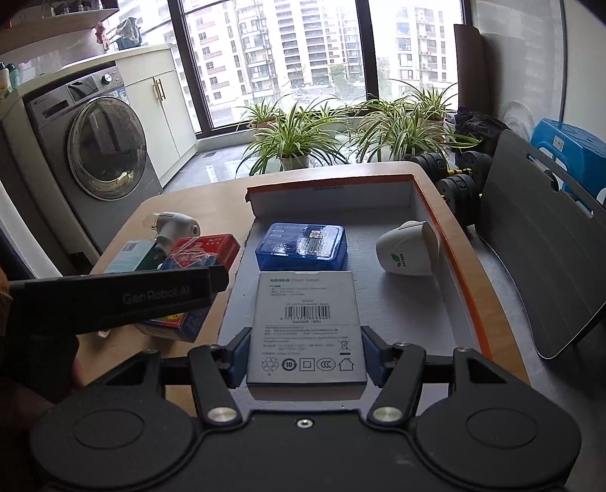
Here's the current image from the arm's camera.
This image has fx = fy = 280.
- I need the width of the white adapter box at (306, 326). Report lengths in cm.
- approximately 4.9cm
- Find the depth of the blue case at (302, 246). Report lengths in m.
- approximately 0.278m
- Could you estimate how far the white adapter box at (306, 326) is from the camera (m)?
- approximately 0.125m
